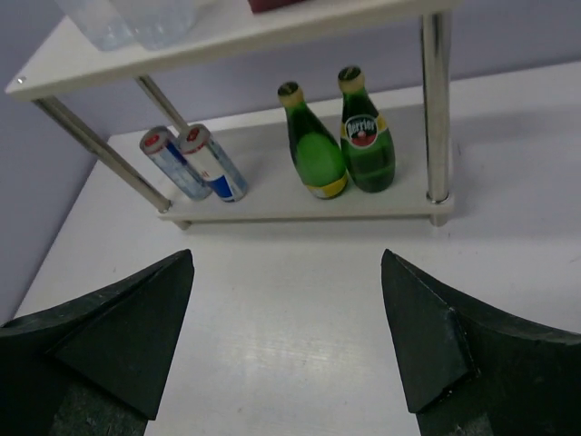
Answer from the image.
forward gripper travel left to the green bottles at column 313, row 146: 10.9 inches.
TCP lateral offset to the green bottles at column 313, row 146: Right 0.9 inches.
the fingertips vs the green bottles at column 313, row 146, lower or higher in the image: Lower.
